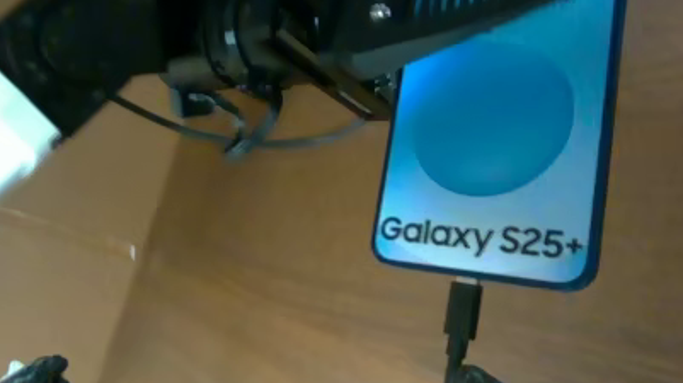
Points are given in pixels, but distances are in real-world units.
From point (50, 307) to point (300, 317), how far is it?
1.682 ft

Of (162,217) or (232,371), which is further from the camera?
(162,217)

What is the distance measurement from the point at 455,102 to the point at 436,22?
29mm

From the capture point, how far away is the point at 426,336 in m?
0.380

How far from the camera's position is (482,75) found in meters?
0.204

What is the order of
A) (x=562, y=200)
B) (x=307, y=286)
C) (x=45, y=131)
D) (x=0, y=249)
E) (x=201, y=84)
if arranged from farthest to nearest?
(x=0, y=249), (x=307, y=286), (x=201, y=84), (x=45, y=131), (x=562, y=200)

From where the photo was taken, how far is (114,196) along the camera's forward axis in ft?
2.803

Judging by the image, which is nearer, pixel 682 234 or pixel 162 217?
pixel 682 234

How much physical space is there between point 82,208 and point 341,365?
0.572 metres

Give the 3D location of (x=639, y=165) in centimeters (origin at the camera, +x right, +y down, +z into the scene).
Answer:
(15.3, -1.3, 31.2)

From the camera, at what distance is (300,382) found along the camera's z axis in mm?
460

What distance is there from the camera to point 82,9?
0.749ft

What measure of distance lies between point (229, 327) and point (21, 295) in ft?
1.318

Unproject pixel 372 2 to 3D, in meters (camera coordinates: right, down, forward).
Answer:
(0.011, -0.070, 0.208)

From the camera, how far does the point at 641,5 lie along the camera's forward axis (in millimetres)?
343

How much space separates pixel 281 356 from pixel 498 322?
0.220 meters

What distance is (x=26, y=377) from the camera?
0.075m

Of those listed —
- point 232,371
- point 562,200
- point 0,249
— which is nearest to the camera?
point 562,200

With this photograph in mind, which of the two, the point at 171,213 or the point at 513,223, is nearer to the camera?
the point at 513,223

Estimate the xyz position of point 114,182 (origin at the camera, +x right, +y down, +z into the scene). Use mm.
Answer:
(-367, -13, 854)

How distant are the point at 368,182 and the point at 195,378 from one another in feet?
1.014

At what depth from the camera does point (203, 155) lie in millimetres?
799

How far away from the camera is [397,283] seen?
415 mm
